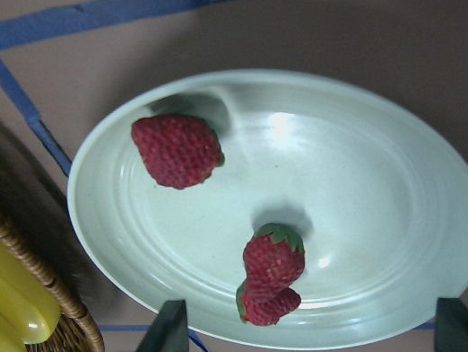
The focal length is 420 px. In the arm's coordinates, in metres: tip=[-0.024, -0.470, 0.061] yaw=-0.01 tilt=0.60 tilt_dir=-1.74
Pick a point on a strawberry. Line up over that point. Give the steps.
Strawberry: at (178, 146)
Going straight down, the gripper lands at: (318, 194)
Offset right in the image ≈ -0.052 m
Offset up in the image ≈ 0.044 m
Image right, in the arm's axes = (cos(yaw), sin(yaw)) = (cos(-0.01), sin(-0.01)) = (1.000, -0.010)
Image up, in the arm's axes = (-sin(yaw), cos(yaw)) = (0.010, 1.000)
Move = offset right × image right + offset up × image up = -0.052 × (1.000, -0.010) + 0.044 × (0.010, 1.000) = (-0.052, 0.045) m
Goal = tip + move = (-0.024, -0.470) + (-0.052, 0.045) = (-0.076, -0.425) m
Distance to move = √((-0.052)² + 0.045²) = 0.069 m
Lined up already (within 0.02 m)? 0.069 ≥ 0.02, so no
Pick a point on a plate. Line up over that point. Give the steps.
Plate: at (328, 160)
Going straight down, the gripper lands at: (318, 194)
Offset right in the image ≈ 0.004 m
Offset up in the image ≈ 0.022 m
Image right, in the arm's axes = (cos(yaw), sin(yaw)) = (cos(-0.01), sin(-0.01)) = (1.000, -0.010)
Image up, in the arm's axes = (-sin(yaw), cos(yaw)) = (0.010, 1.000)
Move = offset right × image right + offset up × image up = 0.004 × (1.000, -0.010) + 0.022 × (0.010, 1.000) = (0.004, 0.022) m
Goal = tip + move = (-0.024, -0.470) + (0.004, 0.022) = (-0.020, -0.448) m
Distance to move = √(0.004² + 0.022²) = 0.022 m
Lined up already (within 0.02 m)? 0.022 ≥ 0.02, so no
